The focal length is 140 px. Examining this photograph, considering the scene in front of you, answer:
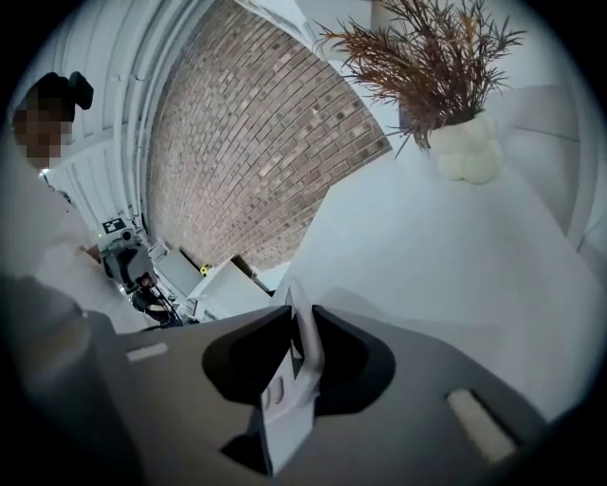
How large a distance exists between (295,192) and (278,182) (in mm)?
137

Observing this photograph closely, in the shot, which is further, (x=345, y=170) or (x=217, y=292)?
(x=217, y=292)

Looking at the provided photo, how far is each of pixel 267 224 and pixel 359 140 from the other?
2.983 feet

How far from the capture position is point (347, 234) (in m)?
0.27

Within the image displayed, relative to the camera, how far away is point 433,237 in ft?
0.42

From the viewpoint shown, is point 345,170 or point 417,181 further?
point 345,170

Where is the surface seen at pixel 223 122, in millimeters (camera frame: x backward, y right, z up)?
(-771, -559, 815)

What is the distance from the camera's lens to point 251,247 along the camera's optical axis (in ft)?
4.75

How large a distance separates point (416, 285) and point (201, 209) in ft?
5.82

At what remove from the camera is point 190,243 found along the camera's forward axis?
6.276 ft

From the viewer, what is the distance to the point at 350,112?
576 mm

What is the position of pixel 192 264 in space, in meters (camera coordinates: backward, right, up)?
(-2.298, -2.092, -0.496)

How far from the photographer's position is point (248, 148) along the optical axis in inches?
33.47

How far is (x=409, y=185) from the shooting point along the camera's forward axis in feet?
0.79

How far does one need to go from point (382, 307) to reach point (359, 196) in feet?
1.08

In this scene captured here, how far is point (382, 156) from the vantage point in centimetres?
55.0

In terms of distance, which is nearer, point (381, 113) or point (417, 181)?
point (417, 181)
